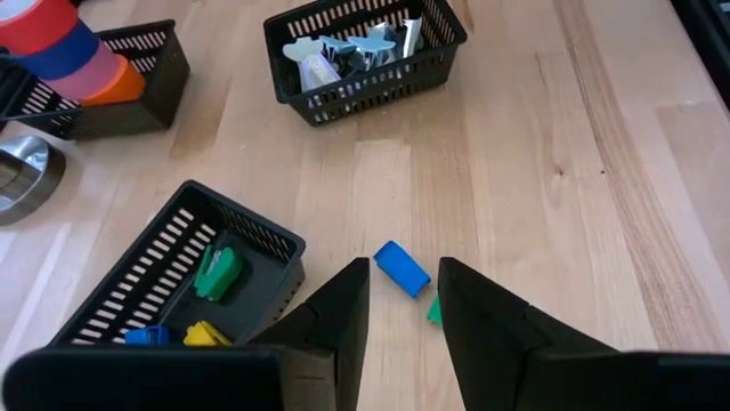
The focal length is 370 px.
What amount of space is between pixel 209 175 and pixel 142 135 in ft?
0.36

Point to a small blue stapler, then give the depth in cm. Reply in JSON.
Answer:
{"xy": [402, 270], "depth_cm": 24.5}

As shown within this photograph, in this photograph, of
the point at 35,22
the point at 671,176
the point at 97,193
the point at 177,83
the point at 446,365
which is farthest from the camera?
the point at 177,83

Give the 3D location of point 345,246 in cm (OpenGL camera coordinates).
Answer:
(-1.8, -2.8, -28.1)

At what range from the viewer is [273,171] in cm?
32.7

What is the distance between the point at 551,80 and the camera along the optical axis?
316mm

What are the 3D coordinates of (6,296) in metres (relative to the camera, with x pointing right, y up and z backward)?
(-0.315, -0.075, -0.319)

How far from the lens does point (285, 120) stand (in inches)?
13.89

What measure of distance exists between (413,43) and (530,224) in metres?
0.19

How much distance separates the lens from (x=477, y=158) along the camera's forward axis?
29.5 centimetres

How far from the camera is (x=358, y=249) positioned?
0.911 feet

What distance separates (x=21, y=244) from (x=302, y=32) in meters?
0.33

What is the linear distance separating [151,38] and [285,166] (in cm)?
21.9

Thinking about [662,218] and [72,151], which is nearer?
[662,218]

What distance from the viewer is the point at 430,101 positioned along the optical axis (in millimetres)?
330

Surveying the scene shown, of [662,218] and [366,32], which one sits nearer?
[662,218]

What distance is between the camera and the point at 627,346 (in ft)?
0.71

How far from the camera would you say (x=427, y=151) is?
1.005ft
